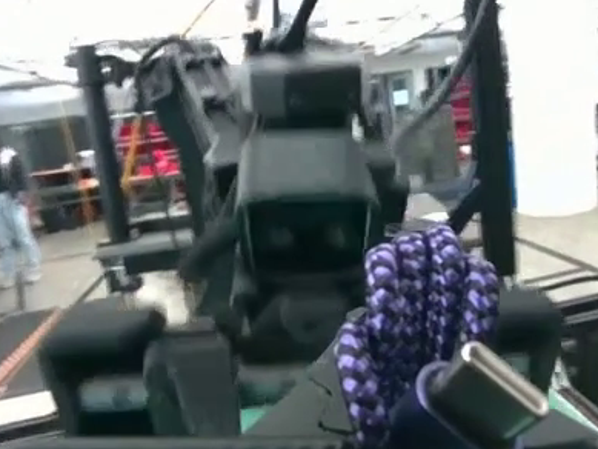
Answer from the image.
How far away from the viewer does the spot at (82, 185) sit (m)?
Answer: approx. 5.262m
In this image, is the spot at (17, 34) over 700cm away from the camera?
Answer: no
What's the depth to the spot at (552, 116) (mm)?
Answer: approx. 3605mm
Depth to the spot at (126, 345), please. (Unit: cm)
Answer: approx. 16.8cm
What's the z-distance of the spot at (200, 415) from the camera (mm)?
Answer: approx. 155mm
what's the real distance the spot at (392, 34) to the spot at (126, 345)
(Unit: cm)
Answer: approx. 441.5cm
